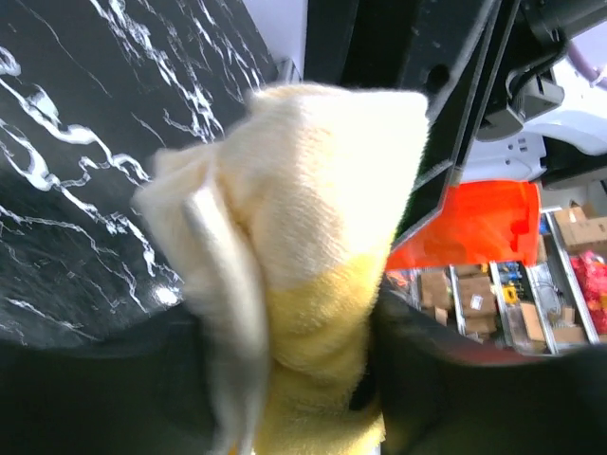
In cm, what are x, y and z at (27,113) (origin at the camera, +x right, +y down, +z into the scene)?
(-17.8, -7.6, 23.4)

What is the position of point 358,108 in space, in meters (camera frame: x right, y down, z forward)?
(0.012, -0.028, 0.085)

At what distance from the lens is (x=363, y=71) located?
0.120 metres

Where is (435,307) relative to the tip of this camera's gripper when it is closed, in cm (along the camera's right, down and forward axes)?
(110.2, 62.5, 295.1)

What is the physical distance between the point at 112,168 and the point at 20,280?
107mm

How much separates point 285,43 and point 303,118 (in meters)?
0.659

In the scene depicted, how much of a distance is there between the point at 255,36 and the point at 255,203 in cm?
56.5

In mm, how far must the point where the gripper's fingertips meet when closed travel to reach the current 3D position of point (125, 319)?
187

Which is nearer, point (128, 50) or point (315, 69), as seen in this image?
point (315, 69)

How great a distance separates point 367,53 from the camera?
118 millimetres

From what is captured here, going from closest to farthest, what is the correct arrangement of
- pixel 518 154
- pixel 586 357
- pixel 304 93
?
pixel 586 357 < pixel 304 93 < pixel 518 154

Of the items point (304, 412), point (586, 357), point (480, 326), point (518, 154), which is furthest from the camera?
point (480, 326)

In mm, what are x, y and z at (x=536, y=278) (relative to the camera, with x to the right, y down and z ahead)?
(1845, 377, 2920)

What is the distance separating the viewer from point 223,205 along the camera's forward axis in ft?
0.298

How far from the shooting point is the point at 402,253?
0.952m

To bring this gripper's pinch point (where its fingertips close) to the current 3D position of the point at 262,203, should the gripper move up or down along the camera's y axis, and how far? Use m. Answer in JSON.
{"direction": "up", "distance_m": 0.026}

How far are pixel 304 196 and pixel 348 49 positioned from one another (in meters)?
0.064

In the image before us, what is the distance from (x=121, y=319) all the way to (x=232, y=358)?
0.206 metres

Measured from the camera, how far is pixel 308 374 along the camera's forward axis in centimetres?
11.1

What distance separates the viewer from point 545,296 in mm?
2816

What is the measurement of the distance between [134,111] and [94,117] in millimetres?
43

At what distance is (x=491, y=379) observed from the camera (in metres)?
0.051

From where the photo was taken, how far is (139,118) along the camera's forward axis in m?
0.321

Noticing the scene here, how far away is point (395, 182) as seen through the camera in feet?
0.300

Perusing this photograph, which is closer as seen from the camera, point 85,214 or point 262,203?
point 262,203

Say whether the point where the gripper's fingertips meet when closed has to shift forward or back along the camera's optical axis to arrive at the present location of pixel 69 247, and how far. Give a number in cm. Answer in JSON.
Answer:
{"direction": "forward", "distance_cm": 9.5}

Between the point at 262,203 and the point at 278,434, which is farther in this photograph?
the point at 278,434
